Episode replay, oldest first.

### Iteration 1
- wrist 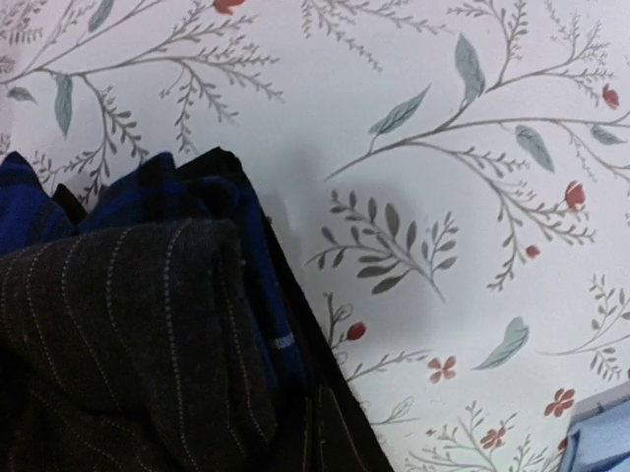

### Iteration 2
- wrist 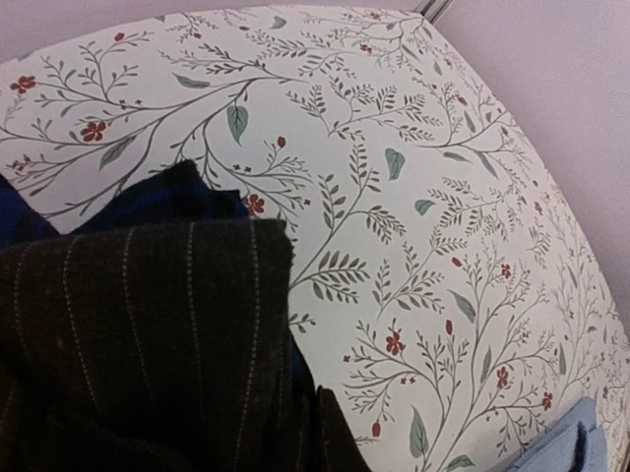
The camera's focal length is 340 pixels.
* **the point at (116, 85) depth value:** 7.0 inches
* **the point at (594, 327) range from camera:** 11.5 inches
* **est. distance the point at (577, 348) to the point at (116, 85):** 18.5 inches
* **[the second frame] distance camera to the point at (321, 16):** 11.7 inches
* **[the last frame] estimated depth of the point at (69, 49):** 6.8 inches
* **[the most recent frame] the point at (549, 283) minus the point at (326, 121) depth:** 1.7 inches
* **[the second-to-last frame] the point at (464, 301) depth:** 4.5 inches
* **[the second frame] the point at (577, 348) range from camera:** 10.3 inches
